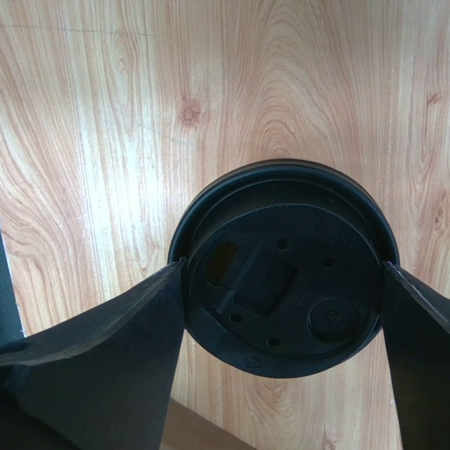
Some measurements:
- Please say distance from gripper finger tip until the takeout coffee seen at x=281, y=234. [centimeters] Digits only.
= 2
